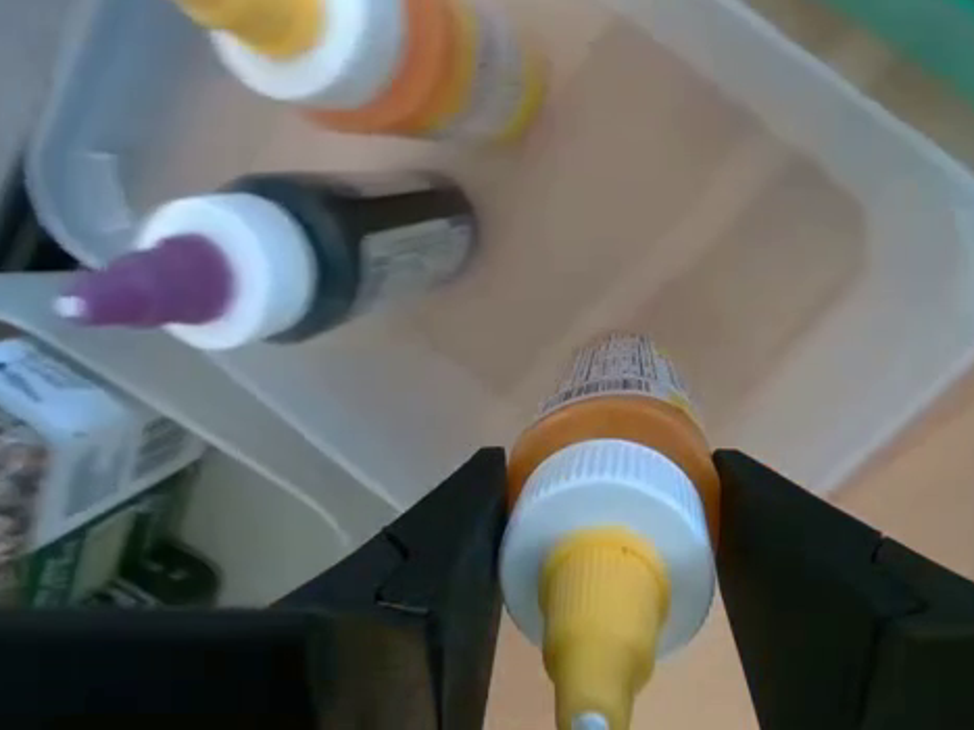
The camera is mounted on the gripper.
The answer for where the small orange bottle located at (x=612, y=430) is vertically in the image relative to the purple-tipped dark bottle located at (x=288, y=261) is down.
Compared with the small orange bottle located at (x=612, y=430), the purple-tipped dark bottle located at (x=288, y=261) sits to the left in the photo.
